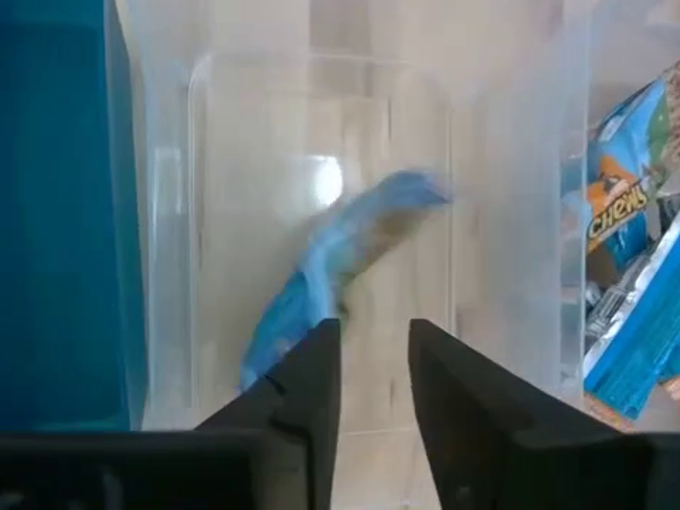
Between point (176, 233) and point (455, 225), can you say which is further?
point (455, 225)

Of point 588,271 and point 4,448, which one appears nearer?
point 4,448

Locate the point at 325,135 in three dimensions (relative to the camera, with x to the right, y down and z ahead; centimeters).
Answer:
(-0.7, -5.5, 21.2)

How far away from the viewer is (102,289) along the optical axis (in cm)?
19.4

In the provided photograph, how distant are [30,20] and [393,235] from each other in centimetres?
17.7

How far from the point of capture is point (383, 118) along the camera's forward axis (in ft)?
0.717

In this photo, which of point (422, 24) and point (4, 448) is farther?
point (422, 24)

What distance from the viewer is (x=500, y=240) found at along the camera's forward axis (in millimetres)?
234

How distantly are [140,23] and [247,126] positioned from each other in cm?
6.1

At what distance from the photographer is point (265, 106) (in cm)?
20.6

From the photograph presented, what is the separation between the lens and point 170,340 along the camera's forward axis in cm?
19.9

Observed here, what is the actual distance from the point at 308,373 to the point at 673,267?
0.641ft

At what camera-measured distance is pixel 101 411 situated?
0.633 ft

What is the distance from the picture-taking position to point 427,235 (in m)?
0.225

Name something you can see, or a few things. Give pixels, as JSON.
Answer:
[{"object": "clear bin", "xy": [318, 225]}]

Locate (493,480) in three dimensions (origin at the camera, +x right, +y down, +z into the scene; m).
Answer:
(0.021, 0.031, 0.063)

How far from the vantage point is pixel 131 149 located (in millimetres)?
194

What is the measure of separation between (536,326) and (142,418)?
0.569 ft
